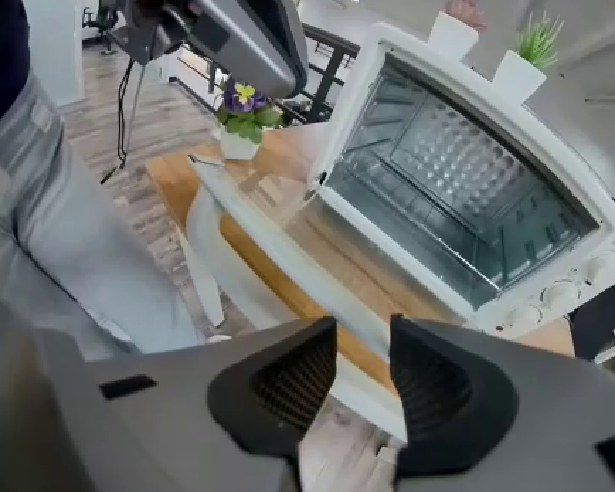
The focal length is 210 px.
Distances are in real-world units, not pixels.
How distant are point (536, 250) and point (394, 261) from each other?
215 mm

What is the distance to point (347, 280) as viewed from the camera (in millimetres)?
287

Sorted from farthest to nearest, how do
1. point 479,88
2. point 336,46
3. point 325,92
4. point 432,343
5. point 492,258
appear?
point 325,92 > point 336,46 > point 492,258 > point 479,88 > point 432,343

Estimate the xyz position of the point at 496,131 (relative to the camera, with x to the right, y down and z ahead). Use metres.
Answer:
(0.215, -0.132, 0.162)

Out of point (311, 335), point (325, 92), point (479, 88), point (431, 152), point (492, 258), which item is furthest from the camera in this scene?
point (325, 92)

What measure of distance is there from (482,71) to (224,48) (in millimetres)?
5788

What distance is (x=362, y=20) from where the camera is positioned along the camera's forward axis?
3.553 meters

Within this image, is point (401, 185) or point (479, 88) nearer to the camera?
point (479, 88)

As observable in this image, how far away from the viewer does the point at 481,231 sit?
386 millimetres

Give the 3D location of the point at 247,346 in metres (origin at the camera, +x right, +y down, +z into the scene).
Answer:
(-0.023, 0.036, 0.077)

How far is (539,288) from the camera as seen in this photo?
6.59 inches

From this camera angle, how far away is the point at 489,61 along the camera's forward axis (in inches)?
94.51

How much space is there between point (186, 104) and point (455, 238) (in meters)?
2.430

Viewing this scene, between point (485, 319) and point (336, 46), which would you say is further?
point (336, 46)

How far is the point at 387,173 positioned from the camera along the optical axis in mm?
431

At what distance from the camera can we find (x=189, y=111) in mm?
1701

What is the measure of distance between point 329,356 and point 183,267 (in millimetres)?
1097

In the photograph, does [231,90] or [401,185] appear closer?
[231,90]

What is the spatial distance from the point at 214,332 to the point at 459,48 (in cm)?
111.8

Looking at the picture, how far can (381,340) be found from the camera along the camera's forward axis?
0.385 ft

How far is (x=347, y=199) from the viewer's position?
333 millimetres

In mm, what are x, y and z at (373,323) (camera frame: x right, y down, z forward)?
(38, 48, 122)

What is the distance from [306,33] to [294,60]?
4.720 feet
